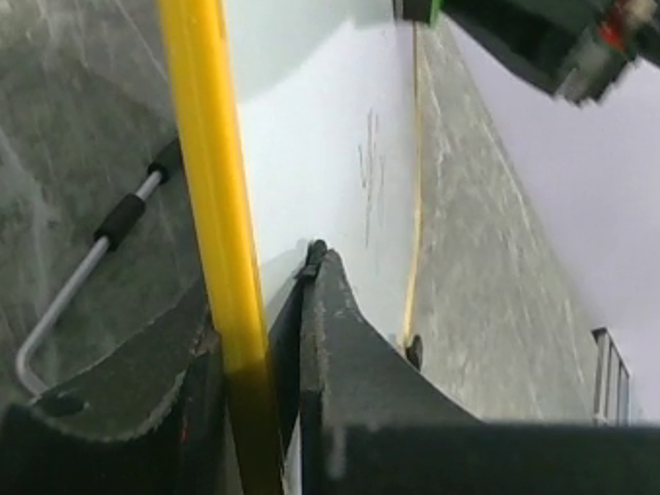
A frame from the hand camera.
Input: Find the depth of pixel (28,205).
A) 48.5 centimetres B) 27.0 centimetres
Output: B
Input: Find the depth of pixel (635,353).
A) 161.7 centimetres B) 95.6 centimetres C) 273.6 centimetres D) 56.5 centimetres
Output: B
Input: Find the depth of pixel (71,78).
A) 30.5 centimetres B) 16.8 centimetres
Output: A
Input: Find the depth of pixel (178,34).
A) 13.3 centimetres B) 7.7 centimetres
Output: B
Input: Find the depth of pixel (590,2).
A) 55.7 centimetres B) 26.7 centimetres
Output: B
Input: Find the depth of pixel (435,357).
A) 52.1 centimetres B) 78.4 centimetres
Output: A
